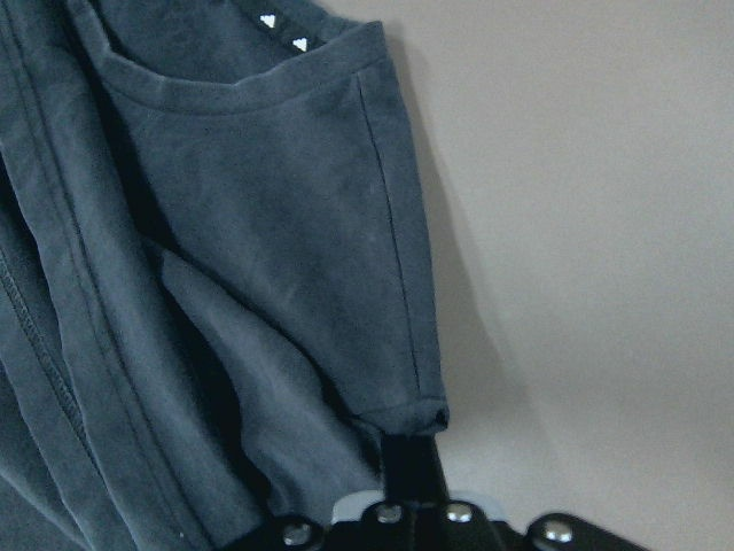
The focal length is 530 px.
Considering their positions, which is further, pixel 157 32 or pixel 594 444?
pixel 157 32

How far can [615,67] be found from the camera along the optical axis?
0.20 metres

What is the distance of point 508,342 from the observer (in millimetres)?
206

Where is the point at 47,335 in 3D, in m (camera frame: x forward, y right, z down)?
(0.216, -0.131, 0.025)

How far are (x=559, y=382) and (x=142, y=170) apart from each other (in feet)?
0.62

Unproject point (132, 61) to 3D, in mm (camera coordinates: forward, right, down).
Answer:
(230, -102, -92)

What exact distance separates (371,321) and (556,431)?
0.08 m

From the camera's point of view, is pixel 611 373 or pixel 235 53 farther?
pixel 235 53

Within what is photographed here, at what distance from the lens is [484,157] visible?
0.683 feet

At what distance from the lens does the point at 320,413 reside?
194 millimetres

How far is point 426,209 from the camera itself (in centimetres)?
21.3

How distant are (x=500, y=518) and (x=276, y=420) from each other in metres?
0.11

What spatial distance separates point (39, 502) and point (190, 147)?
15.8 cm

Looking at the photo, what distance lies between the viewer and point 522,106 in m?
0.21

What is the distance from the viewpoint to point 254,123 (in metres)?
0.22

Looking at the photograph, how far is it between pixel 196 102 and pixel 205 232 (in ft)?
0.18

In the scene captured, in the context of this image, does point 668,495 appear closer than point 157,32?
Yes

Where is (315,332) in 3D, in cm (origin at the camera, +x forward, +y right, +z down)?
(20.4, -2.0, 2.3)

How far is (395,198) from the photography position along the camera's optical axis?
0.667ft

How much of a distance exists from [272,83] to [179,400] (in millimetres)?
129

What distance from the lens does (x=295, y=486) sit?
0.20m
